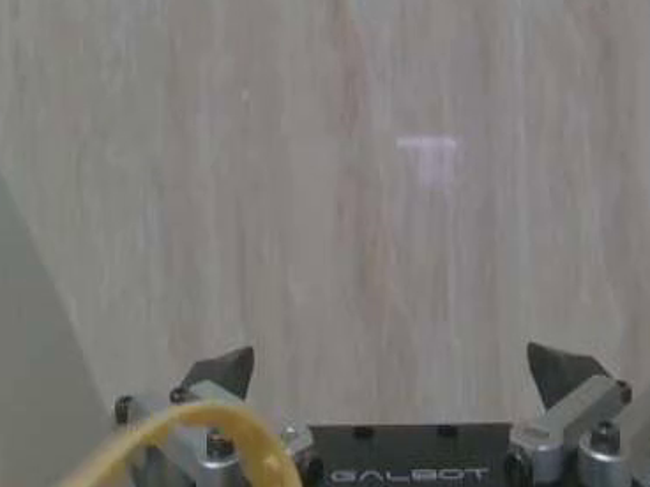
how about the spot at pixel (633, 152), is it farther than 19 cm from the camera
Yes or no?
Yes.
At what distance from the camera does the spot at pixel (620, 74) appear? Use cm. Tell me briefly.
Roughly 44.8 cm from the viewpoint.
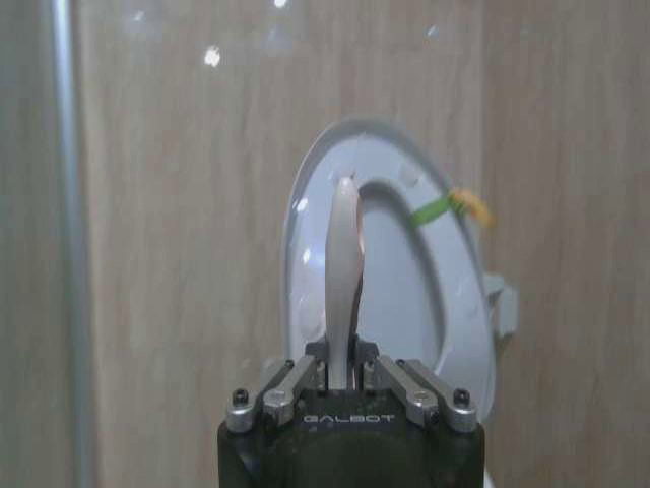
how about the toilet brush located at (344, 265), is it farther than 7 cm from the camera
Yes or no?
Yes.
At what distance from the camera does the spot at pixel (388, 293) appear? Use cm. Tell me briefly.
Roughly 62.8 cm from the viewpoint.
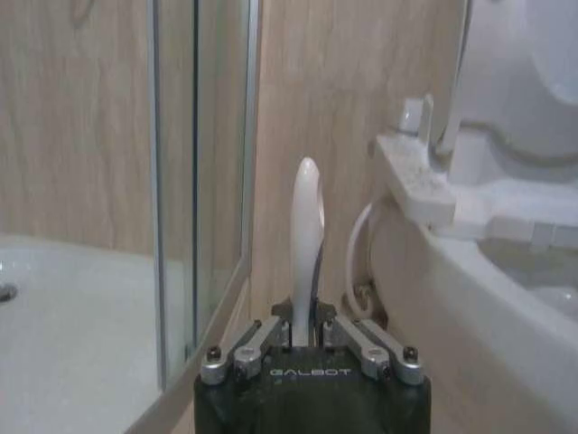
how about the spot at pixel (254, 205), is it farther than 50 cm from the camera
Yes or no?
Yes.
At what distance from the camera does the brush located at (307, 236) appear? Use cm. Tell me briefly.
Roughly 17.3 cm from the viewpoint.
